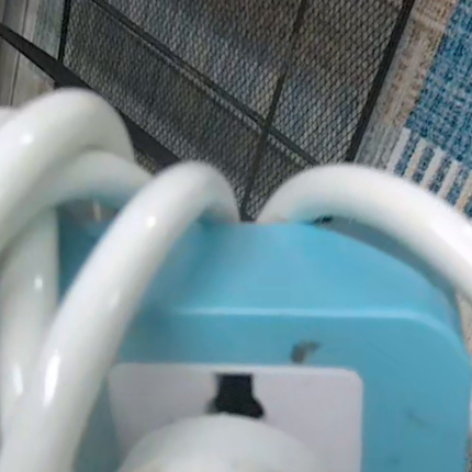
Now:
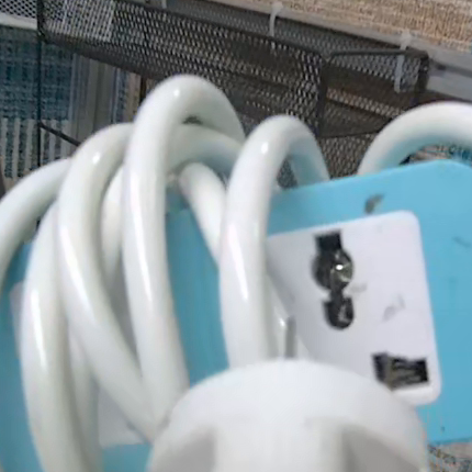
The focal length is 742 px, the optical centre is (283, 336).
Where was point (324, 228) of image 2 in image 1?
moved
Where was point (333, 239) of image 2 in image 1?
moved
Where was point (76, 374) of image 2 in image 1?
moved
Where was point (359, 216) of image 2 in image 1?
moved
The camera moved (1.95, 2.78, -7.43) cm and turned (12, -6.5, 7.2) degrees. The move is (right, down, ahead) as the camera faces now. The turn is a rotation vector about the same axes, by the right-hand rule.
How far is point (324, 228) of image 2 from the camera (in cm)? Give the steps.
Same point in image 1: it moved, so can't triangulate
Depth ≈ 15.0 cm
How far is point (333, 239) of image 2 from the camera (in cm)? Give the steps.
Same point in image 1: it moved, so can't triangulate
Depth ≈ 15.0 cm
